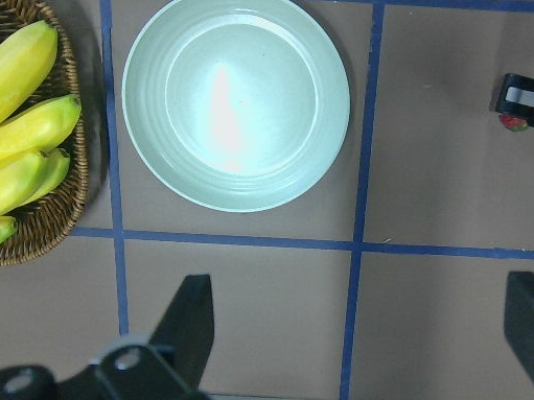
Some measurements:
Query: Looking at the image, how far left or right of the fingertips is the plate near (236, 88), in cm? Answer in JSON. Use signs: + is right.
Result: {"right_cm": -9.6}
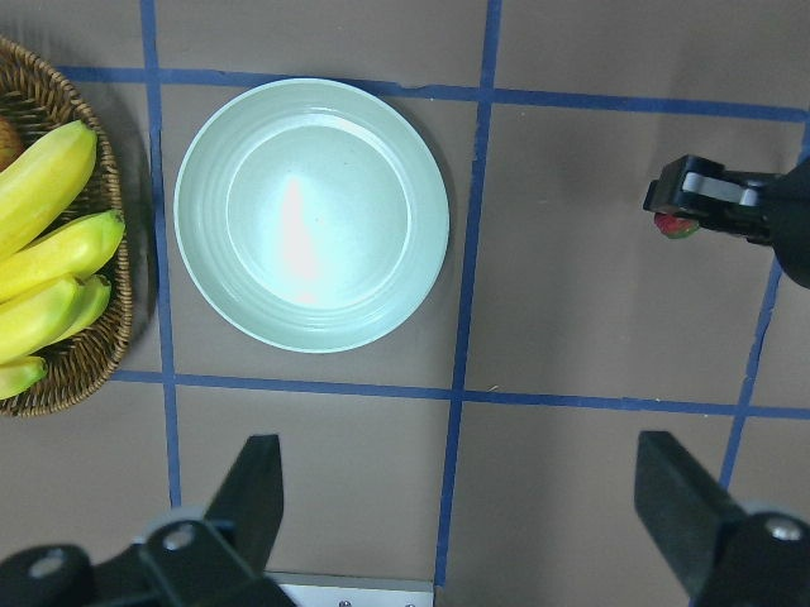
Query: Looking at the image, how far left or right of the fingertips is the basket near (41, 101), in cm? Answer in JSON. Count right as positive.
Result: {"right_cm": -28.1}
